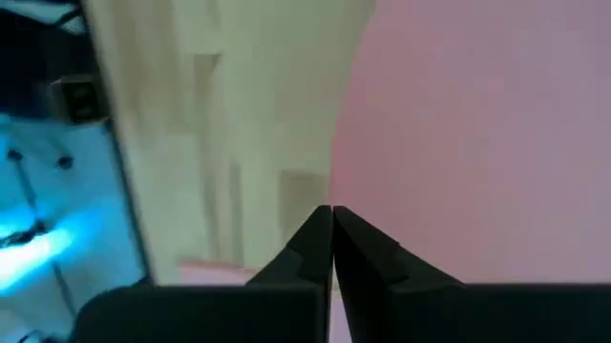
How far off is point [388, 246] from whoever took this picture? 2.9in
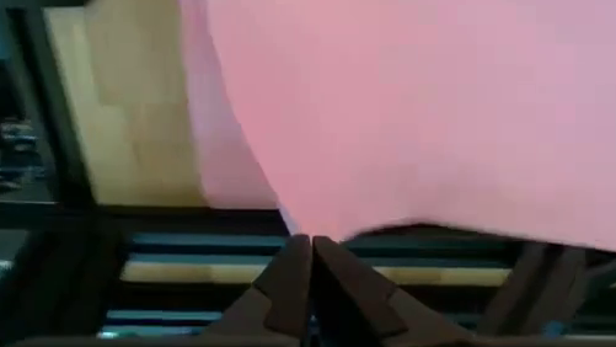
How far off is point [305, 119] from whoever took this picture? 6.5in
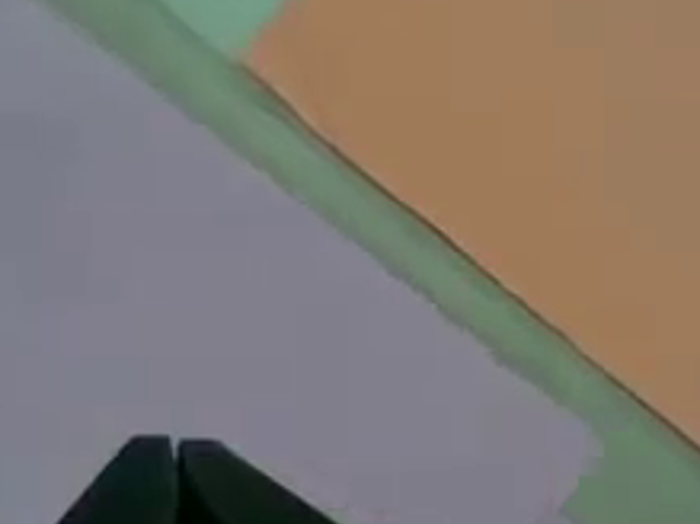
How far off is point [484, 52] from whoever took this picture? 11.8in
